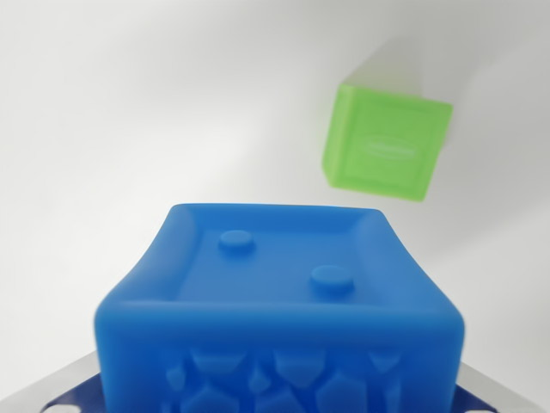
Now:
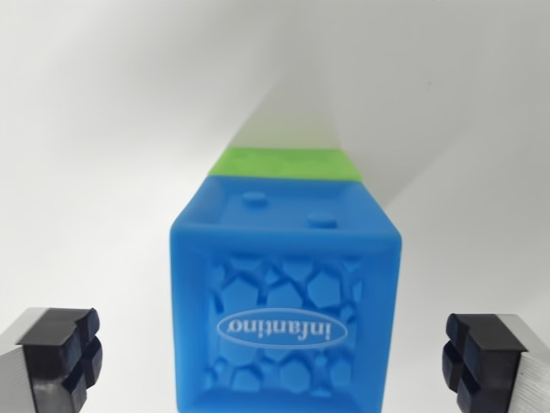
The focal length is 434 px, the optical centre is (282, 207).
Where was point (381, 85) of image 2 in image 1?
[458, 54]
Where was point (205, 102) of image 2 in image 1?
[334, 47]
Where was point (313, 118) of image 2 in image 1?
[406, 70]
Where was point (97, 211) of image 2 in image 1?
[237, 115]
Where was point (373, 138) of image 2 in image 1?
[445, 92]
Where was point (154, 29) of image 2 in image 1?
out of view
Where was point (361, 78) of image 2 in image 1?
[446, 47]
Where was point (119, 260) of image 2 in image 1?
[243, 155]
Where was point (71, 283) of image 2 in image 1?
[204, 168]
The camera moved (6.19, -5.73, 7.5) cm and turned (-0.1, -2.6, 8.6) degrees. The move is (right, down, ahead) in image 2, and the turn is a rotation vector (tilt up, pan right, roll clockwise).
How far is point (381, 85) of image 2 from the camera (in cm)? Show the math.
Match in image 1: (458, 54)
Lens distortion: small
Corrected for the turn = (458, 54) rotated by (0.1, 2.6, -8.6) degrees = (456, 24)
Parallax in x = 456 - 381 = 75 px
Pixels from centre = 456 - 282 = 174 px
Depth = (focal length × move right - pixels from centre × move ahead) / parallax = (434 × 6.19 - 174 × 7.5) / 75 = (2686.46 - 1305) / 75 = 1381.46 / 75 = 18.4 cm
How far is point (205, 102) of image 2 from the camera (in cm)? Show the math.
Match in image 1: (334, 47)
Lens distortion: small
Corrected for the turn = (334, 47) rotated by (0.1, 2.6, -8.6) degrees = (329, 38)
Parallax in x = 329 - 205 = 124 px
Pixels from centre = 329 - 282 = 47 px
Depth = (focal length × move right - pixels from centre × move ahead) / parallax = (434 × 6.19 - 47 × 7.5) / 124 = (2686.46 - 352.5) / 124 = 2333.96 / 124 = 18.8 cm
